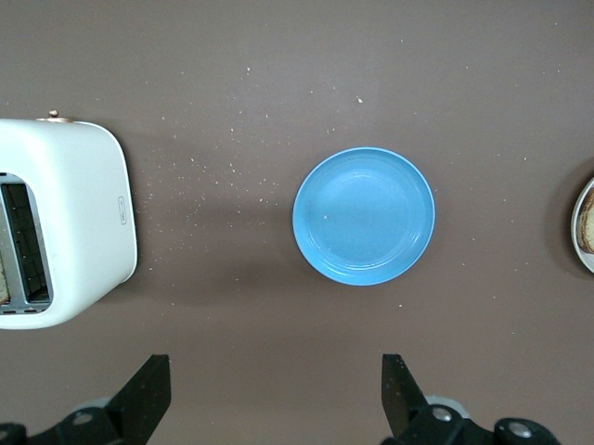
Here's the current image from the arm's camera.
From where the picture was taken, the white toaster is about 392mm away.
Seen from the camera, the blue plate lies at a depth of 519mm.
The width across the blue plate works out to 200mm.
